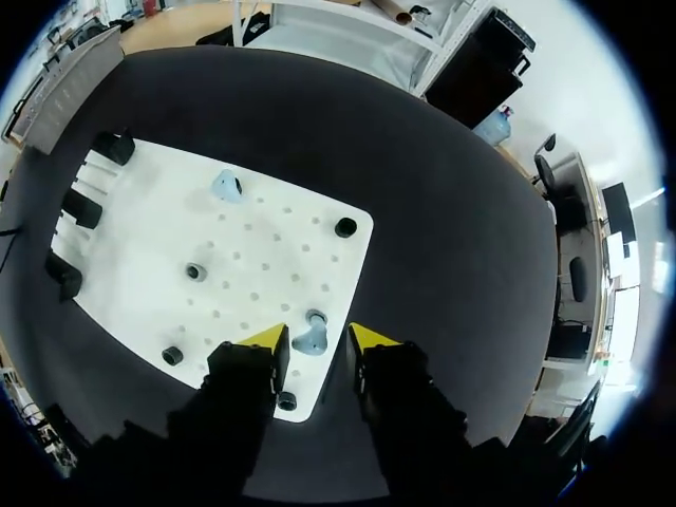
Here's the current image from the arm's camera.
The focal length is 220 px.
Give me the range from the camera to pixel (262, 352). Use a full sentence.
The range from the camera to pixel (262, 352) is 88 mm.

pixel (209, 326) or pixel (321, 186) nearer to camera
Use a full sentence.
Comparing pixel (209, 326) and pixel (321, 186), the smaller distance from the camera belongs to pixel (209, 326).

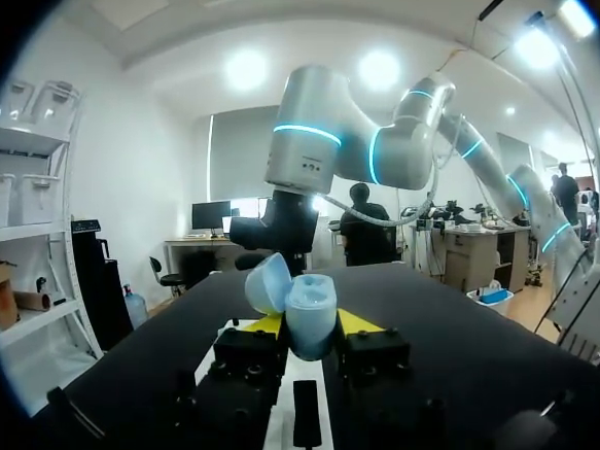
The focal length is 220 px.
Give me the range from the camera to pixel (144, 296). Use a full sentence.
The range from the camera to pixel (144, 296) is 1748 mm.

pixel (241, 265) or pixel (326, 270) nearer to camera
Use a full sentence.
Comparing pixel (241, 265) and pixel (326, 270), the smaller distance from the camera belongs to pixel (326, 270).

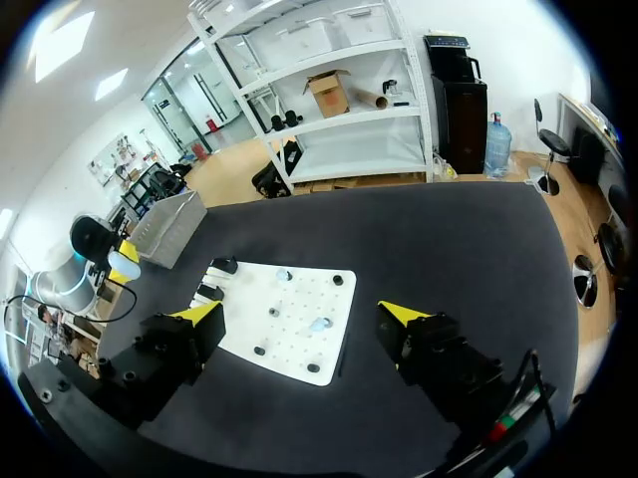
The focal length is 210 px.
Give me the range from the camera to pixel (465, 281). Use a full sentence.
The range from the camera to pixel (465, 281) is 211 mm.

pixel (445, 144) or pixel (416, 390) nearer to camera
Use a full sentence.
Comparing pixel (445, 144) and pixel (416, 390), the smaller distance from the camera belongs to pixel (416, 390).

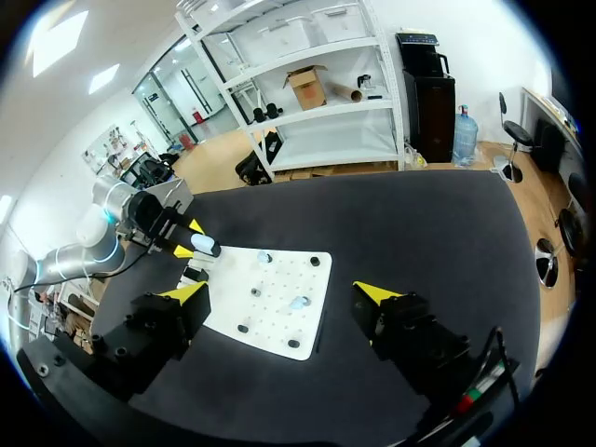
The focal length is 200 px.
Give me the range from the camera to pixel (399, 80). Use a full sentence.
The range from the camera to pixel (399, 80) is 1108 mm.

pixel (198, 126) or pixel (287, 226) nearer to camera
Use a full sentence.
Comparing pixel (198, 126) and pixel (287, 226), the smaller distance from the camera belongs to pixel (287, 226).

